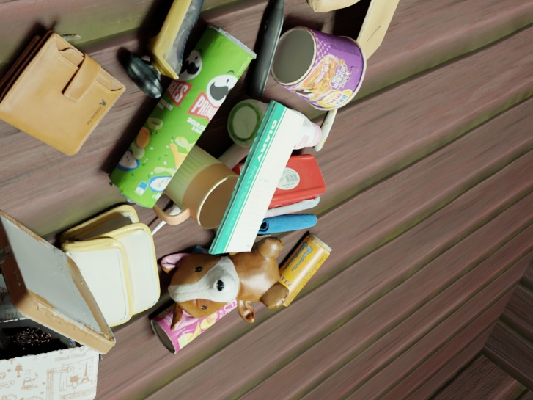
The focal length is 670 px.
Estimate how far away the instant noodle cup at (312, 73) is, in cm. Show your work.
Edges: (273, 58), (363, 80)
Real size across the view ≈ 13.0 cm
Size in the image = √((363 - 273)² + (80 - 58)²) = 93 px
Distance = focal length × real size / size in the image = 670 × 13.0 / 93 = 93.7 cm
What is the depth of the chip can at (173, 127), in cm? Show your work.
Edges: (235, 38), (125, 199)
Real size across the view ≈ 24.3 cm
Size in the image = √((235 - 125)² + (199 - 38)²) = 195 px
Distance = focal length × real size / size in the image = 670 × 24.3 / 195 = 83.5 cm
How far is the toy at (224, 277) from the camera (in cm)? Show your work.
Edges: (160, 266), (283, 247)
Real size across the view ≈ 19.6 cm
Size in the image = √((283 - 160)² + (266 - 247)²) = 124 px
Distance = focal length × real size / size in the image = 670 × 19.6 / 124 = 105.9 cm
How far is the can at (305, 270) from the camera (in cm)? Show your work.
Edges: (330, 247), (282, 305)
Real size across the view ≈ 14.9 cm
Size in the image = √((330 - 282)² + (305 - 247)²) = 75 px
Distance = focal length × real size / size in the image = 670 × 14.9 / 75 = 133.1 cm
